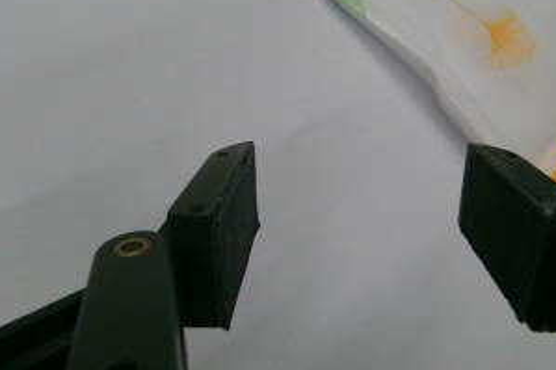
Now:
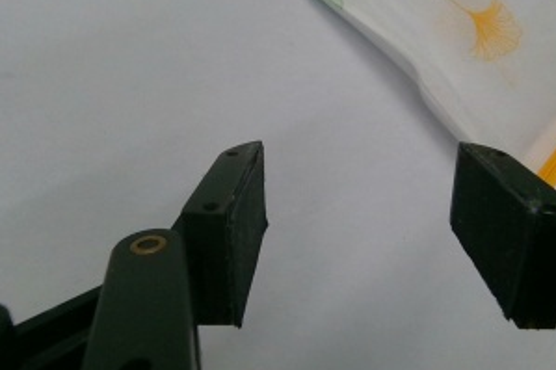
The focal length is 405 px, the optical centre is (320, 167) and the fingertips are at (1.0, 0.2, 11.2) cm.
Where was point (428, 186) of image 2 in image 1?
[441, 189]
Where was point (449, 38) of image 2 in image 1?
[465, 47]
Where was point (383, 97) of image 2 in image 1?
[402, 102]
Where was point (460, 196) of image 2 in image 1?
[469, 197]
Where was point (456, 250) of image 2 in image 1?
[465, 252]
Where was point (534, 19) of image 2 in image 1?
[547, 31]
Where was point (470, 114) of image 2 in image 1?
[487, 120]
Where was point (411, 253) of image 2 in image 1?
[420, 255]
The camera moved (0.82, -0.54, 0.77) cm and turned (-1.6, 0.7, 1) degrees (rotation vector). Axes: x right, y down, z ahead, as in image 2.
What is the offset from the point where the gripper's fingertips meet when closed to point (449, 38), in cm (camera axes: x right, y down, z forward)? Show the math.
Match in image 1: (465, 47)
Lens distortion: small
Corrected for the turn = (465, 47) rotated by (1.6, -0.7, -1) degrees = (458, 33)
Shift in x = 458 - 449 = 9 px, too small to triangulate
Depth ≈ 21.9 cm
Right of the camera = (x - centre x) * depth / focal length = (449 - 320) * 21.9 / 405 = 7.0 cm
Down from the camera = (y - centre y) * depth / focal length = (38 - 167) * 21.9 / 405 = -7.0 cm
From the fingertips = (right, down, depth) - fingertips = (7.0, -7.0, 21.9) - (1.0, 0.2, 11.2) = (6.0, -7.2, 10.7) cm
Would closing now pinch that exact spot? no
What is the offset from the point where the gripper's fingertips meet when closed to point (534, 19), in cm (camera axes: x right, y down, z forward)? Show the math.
Match in image 1: (547, 31)
Lens distortion: small
Corrected for the turn = (547, 31) rotated by (1.6, -0.7, -1) degrees = (540, 15)
Shift in x = 540 - 534 = 6 px, too small to triangulate
Depth ≈ 24.3 cm
Right of the camera ≈ 13.0 cm
Down from the camera ≈ -9.0 cm
From the fingertips = (right, down, depth) - fingertips = (13.0, -9.0, 24.3) - (1.0, 0.2, 11.2) = (12.0, -9.2, 13.1) cm
Would closing now pinch that exact spot? no
